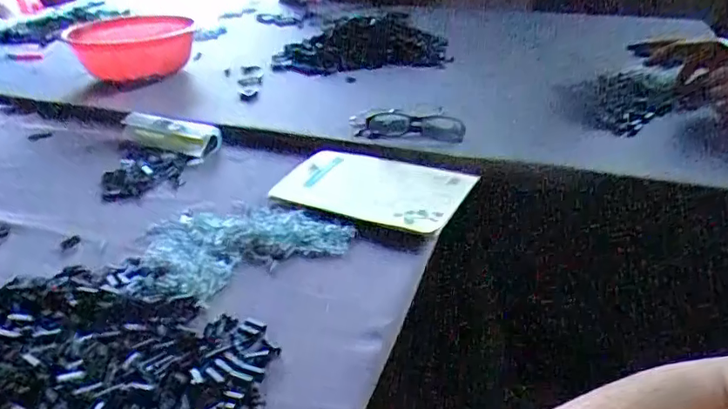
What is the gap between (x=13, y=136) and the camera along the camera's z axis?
85.9 centimetres

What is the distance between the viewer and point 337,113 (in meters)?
1.108

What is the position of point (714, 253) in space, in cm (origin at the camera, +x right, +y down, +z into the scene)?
(42.2, 5.9, 63.3)

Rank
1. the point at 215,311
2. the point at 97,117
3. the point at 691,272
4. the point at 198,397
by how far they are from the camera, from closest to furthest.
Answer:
1. the point at 198,397
2. the point at 215,311
3. the point at 691,272
4. the point at 97,117

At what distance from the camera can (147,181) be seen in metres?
0.669

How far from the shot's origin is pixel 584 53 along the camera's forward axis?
0.731m

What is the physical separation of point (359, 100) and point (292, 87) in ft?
0.445

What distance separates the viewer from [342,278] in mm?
487

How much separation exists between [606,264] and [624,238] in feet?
0.130

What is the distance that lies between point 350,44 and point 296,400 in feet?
3.470

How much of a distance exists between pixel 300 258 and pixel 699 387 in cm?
33.9

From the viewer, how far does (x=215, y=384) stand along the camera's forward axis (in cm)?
37.9

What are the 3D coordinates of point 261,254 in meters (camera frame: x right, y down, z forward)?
(-0.102, 0.050, 0.523)

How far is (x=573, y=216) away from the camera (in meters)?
0.599

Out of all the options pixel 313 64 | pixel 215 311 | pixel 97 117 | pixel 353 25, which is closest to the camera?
pixel 215 311

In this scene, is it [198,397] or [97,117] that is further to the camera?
[97,117]

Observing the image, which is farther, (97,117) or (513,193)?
(97,117)

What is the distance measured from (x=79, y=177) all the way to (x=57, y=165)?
0.081 meters

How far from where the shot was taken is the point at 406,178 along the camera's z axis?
635 millimetres

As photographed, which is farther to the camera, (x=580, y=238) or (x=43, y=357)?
(x=580, y=238)

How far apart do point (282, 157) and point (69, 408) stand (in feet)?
1.407

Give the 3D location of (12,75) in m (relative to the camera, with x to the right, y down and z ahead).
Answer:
(-0.790, -0.291, 1.182)

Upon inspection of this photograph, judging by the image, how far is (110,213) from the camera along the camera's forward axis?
612 millimetres
